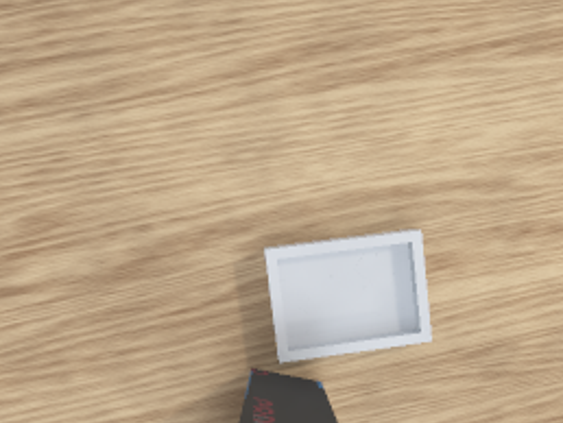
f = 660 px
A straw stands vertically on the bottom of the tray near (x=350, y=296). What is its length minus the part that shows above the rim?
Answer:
~9mm.
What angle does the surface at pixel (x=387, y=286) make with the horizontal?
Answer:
~0°.
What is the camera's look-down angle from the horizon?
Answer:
~86°.
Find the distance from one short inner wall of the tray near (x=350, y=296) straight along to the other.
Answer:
~71mm.
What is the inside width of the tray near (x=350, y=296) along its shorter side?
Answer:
~49mm.
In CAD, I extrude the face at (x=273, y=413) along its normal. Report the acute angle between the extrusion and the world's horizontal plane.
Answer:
~0°.
